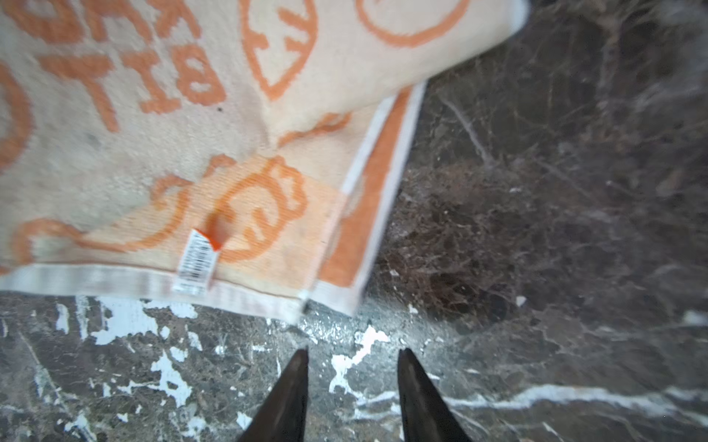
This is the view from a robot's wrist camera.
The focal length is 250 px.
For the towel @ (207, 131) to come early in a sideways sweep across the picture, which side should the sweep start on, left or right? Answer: left
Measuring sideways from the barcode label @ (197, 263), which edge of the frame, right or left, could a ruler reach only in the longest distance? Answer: right
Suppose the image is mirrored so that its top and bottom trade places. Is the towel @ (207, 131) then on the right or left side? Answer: left
